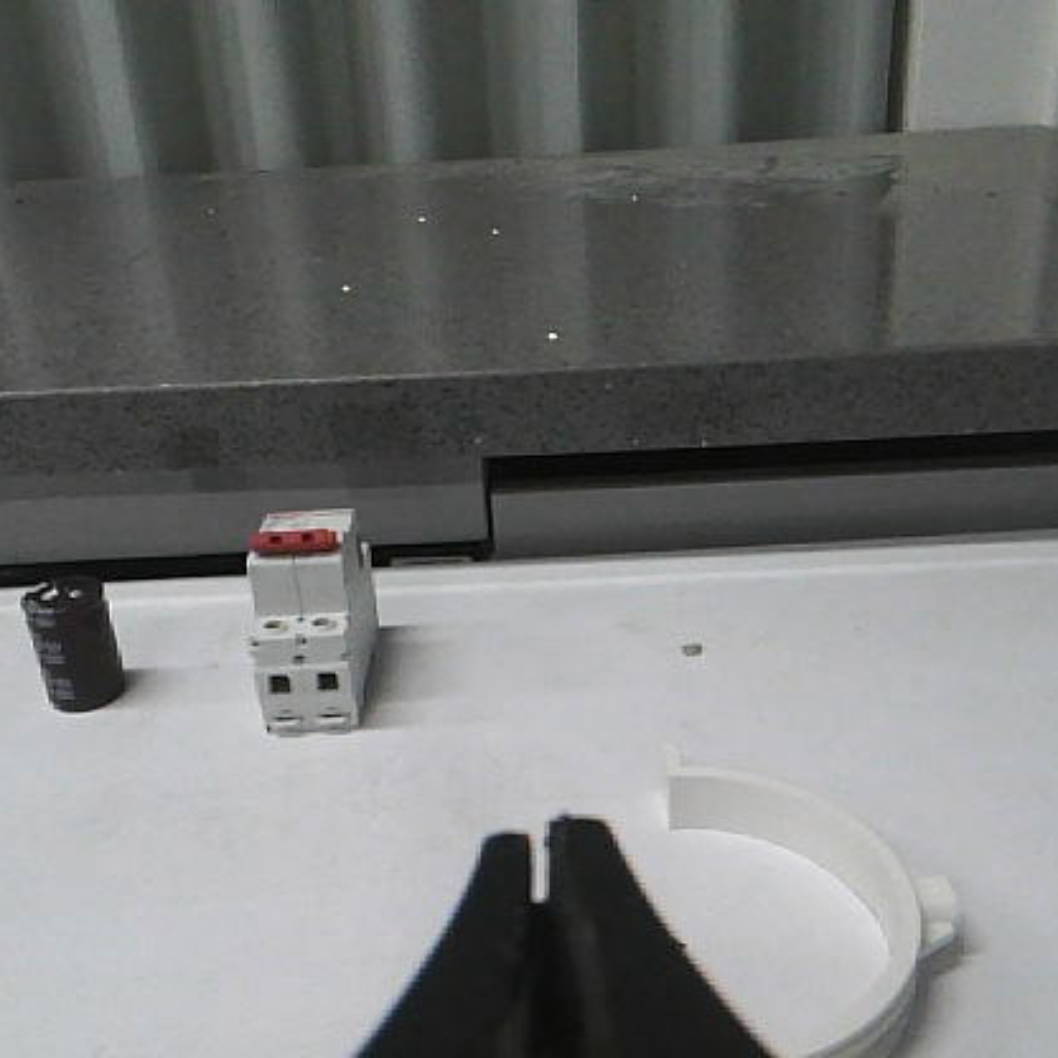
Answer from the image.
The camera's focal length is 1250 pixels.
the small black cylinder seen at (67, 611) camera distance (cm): 48
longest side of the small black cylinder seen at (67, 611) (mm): 52
